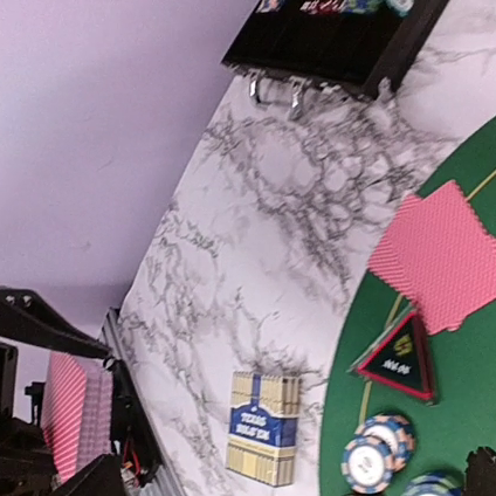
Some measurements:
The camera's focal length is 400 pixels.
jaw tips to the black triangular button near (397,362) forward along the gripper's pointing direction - 142 millimetres.
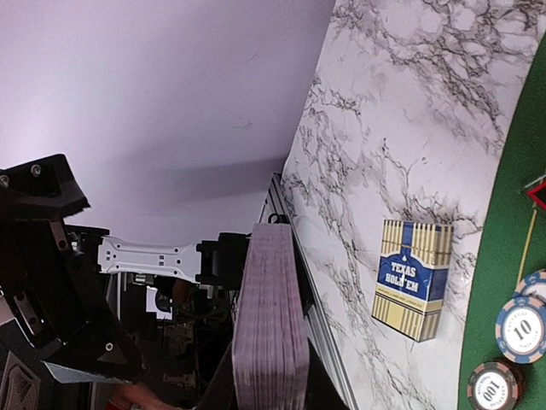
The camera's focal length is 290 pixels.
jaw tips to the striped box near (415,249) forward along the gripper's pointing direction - 105 millimetres.
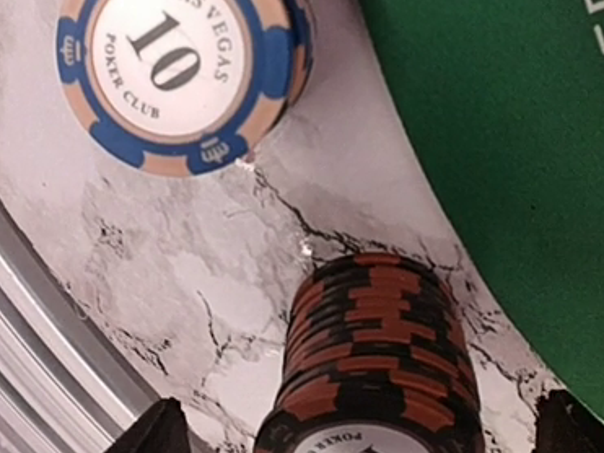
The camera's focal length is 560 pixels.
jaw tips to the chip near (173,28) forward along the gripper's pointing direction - 18 millimetres.
